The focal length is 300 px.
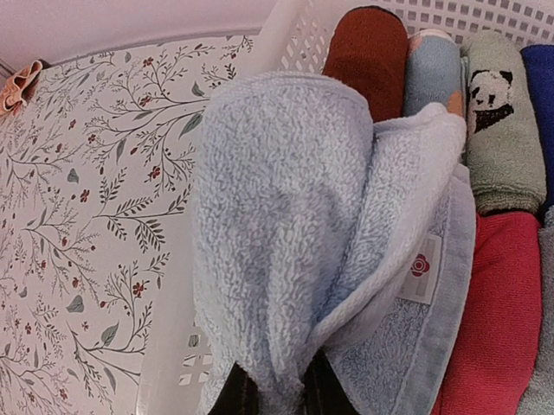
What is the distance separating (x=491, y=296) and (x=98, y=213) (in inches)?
13.55

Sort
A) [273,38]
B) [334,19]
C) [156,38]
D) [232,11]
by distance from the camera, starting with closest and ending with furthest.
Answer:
[273,38] < [334,19] < [232,11] < [156,38]

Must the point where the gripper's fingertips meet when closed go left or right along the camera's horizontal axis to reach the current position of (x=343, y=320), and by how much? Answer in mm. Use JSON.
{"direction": "right", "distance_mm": 17}

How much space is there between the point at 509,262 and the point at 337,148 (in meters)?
0.117

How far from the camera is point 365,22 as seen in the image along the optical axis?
6.76 inches

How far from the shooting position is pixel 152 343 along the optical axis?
0.112 metres

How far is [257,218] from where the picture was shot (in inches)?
3.27

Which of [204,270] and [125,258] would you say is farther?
[125,258]

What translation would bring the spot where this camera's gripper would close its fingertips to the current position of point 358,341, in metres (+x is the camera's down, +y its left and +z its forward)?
(-0.003, -0.028, 0.003)

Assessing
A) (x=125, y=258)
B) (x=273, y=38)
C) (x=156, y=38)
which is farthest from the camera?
(x=156, y=38)

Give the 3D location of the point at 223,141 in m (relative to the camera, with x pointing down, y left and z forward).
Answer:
(-0.019, 0.016, 0.086)

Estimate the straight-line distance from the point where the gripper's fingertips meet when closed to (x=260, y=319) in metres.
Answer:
0.028

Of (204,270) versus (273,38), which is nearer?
(204,270)

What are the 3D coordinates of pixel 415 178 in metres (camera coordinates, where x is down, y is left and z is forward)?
(-0.009, -0.045, 0.089)

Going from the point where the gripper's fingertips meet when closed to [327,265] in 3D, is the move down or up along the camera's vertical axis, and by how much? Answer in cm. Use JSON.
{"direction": "up", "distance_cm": 3.5}

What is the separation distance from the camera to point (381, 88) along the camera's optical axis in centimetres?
16.1

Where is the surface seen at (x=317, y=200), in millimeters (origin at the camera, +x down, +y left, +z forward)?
(-2, -11, 84)

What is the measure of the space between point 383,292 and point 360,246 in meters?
0.017

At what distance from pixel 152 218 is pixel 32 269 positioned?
221 millimetres

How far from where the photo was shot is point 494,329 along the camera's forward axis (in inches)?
4.29

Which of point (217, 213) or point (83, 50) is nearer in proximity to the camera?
point (217, 213)

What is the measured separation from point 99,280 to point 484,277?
31.5 cm

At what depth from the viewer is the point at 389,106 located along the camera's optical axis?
16.1 centimetres

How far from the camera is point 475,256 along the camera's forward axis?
133 mm

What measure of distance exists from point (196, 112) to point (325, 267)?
0.814 ft

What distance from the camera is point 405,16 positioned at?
18.4 centimetres

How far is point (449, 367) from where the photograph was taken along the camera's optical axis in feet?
0.378
